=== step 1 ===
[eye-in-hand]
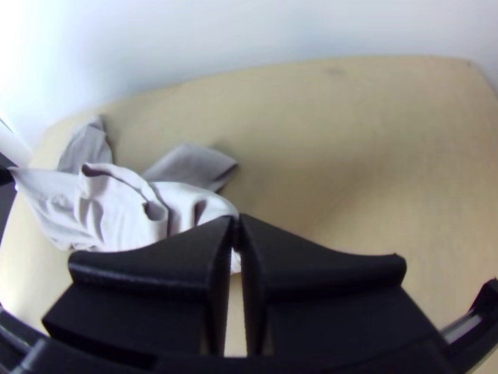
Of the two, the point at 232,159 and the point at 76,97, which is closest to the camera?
The point at 232,159
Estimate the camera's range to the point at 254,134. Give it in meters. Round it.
0.32m
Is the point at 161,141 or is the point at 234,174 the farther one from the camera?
The point at 161,141
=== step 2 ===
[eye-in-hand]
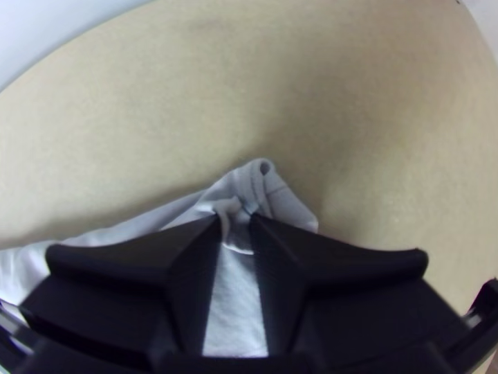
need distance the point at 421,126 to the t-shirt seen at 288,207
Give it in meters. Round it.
0.10m
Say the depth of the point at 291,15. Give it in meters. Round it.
0.12m
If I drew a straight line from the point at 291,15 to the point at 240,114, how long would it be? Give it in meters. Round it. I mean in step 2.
0.07m
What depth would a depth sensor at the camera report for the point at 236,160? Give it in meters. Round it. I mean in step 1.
0.30m
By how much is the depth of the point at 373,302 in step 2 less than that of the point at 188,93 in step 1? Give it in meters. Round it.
0.37m
